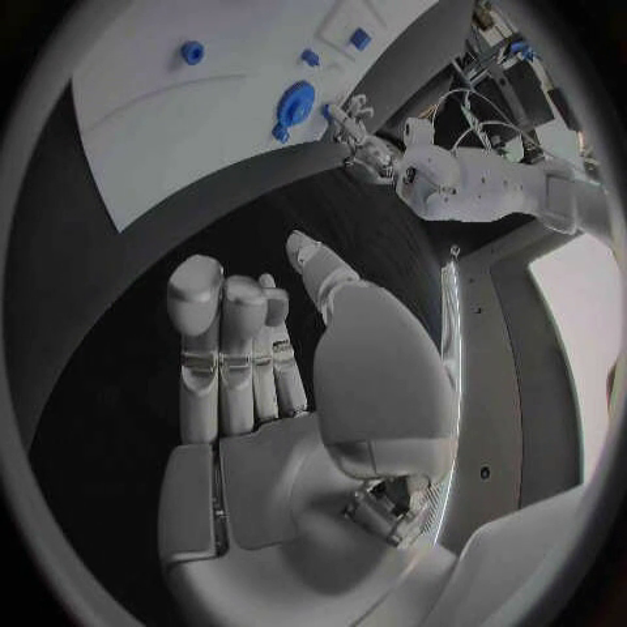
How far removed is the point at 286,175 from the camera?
373mm

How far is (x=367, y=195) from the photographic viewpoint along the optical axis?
1.342 meters

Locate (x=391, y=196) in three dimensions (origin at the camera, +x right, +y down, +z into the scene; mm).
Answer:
(908, -1026, 1645)

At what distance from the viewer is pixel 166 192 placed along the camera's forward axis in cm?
14.3

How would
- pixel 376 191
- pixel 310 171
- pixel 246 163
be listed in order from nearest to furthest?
pixel 246 163, pixel 310 171, pixel 376 191

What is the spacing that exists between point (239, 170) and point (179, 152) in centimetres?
12.7

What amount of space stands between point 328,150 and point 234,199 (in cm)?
30.2

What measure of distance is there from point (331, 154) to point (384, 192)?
4.802ft

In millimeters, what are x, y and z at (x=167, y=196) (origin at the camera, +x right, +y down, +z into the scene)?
(-164, -110, 149)

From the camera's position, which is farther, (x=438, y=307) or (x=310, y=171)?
(x=438, y=307)

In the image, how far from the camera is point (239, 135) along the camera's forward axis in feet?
0.540

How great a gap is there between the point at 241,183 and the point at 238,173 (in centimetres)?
3.1

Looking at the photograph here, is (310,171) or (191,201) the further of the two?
(310,171)

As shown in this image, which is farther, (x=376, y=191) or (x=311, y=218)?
(x=376, y=191)

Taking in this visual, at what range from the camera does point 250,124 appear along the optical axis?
0.532 feet

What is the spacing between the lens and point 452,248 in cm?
211.6

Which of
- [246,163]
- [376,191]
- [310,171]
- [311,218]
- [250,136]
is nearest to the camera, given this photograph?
[250,136]

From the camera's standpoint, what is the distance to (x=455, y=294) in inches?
69.74

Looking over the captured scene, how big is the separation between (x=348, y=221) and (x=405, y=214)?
1192 millimetres

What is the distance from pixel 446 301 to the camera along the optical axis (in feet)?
5.959

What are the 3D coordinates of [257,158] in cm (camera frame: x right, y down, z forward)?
(-8.3, -20.5, 24.2)

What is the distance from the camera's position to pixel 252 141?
0.629ft

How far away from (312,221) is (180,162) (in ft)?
2.845
